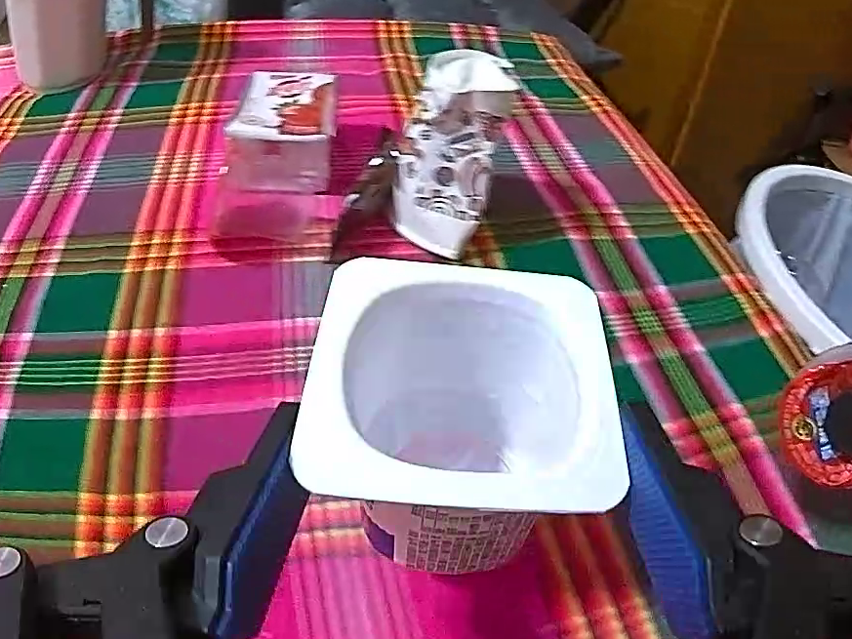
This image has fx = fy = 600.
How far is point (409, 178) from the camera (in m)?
0.265
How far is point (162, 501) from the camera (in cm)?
16.0
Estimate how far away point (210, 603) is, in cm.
6.2
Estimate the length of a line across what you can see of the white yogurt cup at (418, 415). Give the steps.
Real size ≈ 6.0 cm
Edge pixels: (301, 404), (621, 435)
Size in the image = √((621 − 301)² + (435 − 404)²) = 321 px
